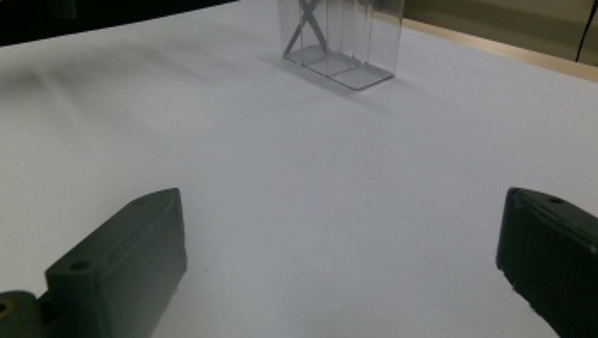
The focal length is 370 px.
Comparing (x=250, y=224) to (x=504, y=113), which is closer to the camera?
(x=250, y=224)

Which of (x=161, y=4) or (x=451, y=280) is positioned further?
(x=161, y=4)

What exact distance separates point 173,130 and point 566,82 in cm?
36.9

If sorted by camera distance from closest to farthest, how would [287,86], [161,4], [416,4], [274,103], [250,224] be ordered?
[250,224] → [274,103] → [287,86] → [161,4] → [416,4]

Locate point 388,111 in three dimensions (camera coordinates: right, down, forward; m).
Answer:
(0.078, -0.050, 0.322)

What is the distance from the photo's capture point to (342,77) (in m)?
0.361

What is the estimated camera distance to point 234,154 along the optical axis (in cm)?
28.0

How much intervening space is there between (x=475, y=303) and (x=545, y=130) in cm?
18.7

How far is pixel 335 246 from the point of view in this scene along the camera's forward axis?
0.202m

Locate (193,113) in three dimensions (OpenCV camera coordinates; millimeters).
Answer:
(-93, -49, 334)

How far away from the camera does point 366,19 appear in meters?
0.322

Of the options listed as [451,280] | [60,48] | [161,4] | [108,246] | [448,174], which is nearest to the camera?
[108,246]

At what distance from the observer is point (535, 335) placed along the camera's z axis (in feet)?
0.505

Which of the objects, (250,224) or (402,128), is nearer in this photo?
(250,224)

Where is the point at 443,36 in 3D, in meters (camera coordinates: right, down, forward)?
(0.205, -0.188, 0.526)

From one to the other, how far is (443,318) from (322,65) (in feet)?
0.916

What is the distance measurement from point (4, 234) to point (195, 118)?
0.159 meters

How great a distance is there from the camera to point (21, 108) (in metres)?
0.360

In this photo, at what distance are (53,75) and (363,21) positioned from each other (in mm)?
342

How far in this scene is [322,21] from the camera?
1.153 feet

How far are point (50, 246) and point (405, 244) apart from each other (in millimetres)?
201

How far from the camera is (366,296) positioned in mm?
176

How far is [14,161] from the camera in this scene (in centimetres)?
28.8
